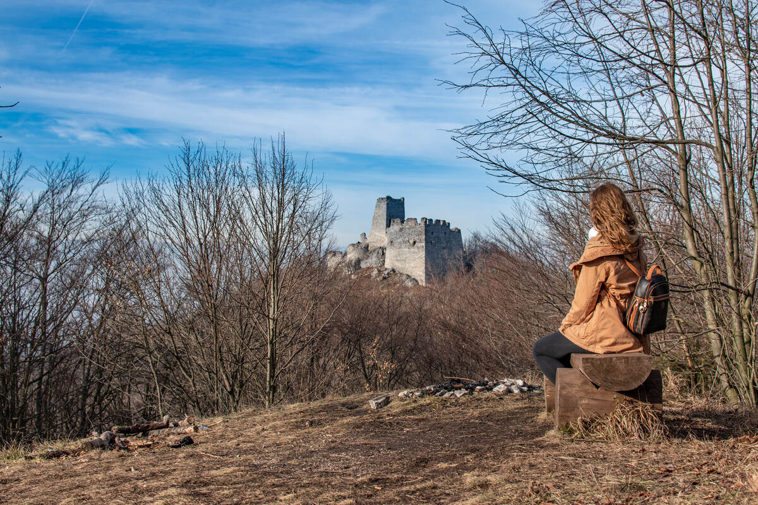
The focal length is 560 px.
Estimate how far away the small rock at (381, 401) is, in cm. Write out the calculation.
Edges: (369, 403), (391, 395)
Actual size ≈ 24.1 cm
Apparent size = √((391 − 369)² + (403 − 395)²) = 23 px
Distance from the camera = focal length × actual size ÷ apparent size = 560 × 24.1 ÷ 23 = 586.8 cm
